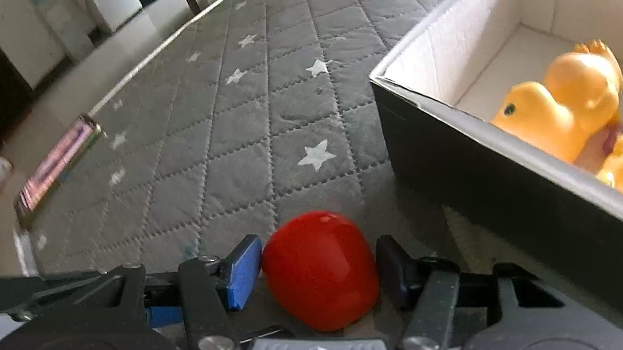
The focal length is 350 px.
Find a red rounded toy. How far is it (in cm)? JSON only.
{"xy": [320, 269], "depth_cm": 13.3}
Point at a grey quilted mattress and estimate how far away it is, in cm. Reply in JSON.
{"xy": [243, 135], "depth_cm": 26.4}
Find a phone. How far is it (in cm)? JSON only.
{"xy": [58, 163], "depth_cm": 34.4}
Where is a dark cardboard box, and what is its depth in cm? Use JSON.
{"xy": [497, 176], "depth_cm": 11.6}
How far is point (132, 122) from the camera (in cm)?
34.8
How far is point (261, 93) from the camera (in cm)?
29.3
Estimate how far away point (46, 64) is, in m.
3.168
